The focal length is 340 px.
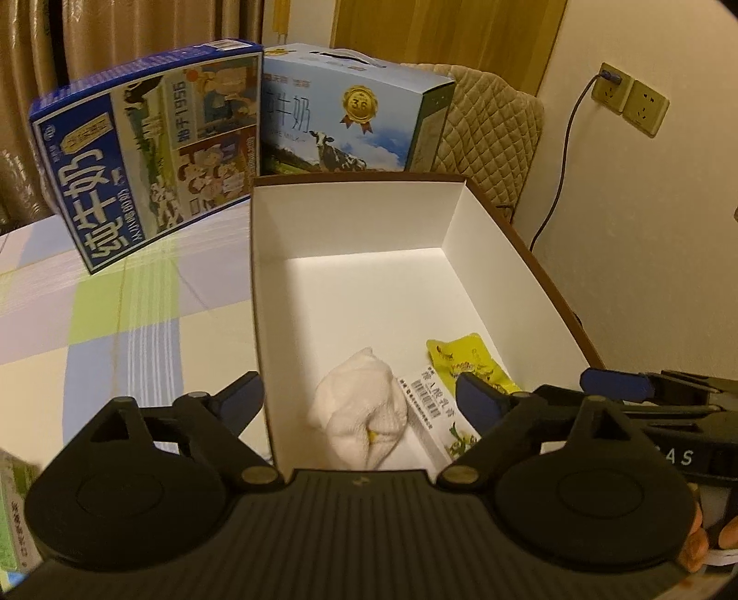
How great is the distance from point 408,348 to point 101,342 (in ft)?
1.093

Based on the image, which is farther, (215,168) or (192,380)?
(215,168)

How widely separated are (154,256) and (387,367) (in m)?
0.320

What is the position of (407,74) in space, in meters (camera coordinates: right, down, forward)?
(0.058, -0.265, 0.356)

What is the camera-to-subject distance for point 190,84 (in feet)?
0.962

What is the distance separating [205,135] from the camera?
1.158 feet

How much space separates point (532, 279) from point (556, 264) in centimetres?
54.4

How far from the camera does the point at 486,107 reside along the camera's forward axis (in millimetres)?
572

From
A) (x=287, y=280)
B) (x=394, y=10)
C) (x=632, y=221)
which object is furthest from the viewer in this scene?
(x=632, y=221)

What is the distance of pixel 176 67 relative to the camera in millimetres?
267

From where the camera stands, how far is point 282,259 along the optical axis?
40.2 centimetres

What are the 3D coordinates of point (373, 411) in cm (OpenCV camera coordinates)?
(0.9, 8.7, 24.2)

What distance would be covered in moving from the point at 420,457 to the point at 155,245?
15.75 inches

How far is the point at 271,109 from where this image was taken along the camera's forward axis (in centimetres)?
41.8

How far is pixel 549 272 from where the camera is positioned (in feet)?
2.507

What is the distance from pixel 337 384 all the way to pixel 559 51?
2.659ft

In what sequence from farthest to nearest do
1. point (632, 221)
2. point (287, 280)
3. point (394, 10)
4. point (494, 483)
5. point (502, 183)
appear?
point (502, 183), point (632, 221), point (394, 10), point (287, 280), point (494, 483)

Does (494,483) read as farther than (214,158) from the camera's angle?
No

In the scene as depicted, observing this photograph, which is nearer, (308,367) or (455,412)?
(455,412)

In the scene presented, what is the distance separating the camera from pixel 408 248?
443 millimetres

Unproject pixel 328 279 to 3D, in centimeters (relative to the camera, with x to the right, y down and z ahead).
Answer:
(-3.7, -1.5, 39.4)

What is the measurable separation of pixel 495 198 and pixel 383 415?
643 millimetres

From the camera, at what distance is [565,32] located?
0.491 metres
